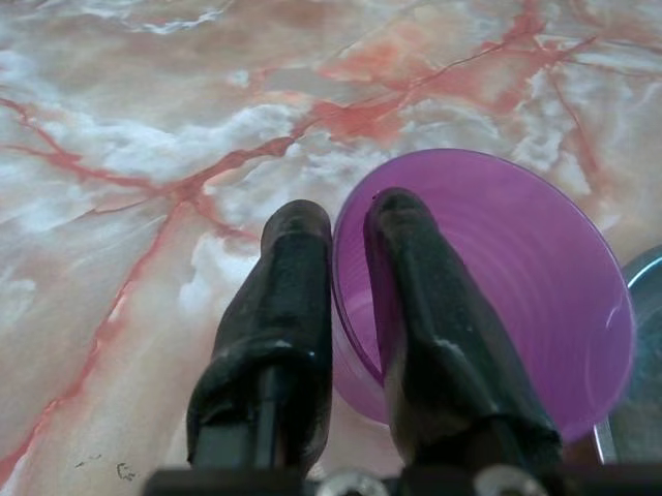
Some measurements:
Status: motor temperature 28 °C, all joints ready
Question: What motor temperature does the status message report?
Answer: 28 °C

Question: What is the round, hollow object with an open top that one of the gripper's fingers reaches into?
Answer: A cup or bowl

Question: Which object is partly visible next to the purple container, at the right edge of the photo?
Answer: A grey, metallic-looking object with a curved rim

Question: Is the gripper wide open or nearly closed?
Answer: Nearly closed

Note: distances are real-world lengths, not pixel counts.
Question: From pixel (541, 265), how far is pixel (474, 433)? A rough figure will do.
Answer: The direct distance between pixel (541, 265) and pixel (474, 433) works out to 9 cm.

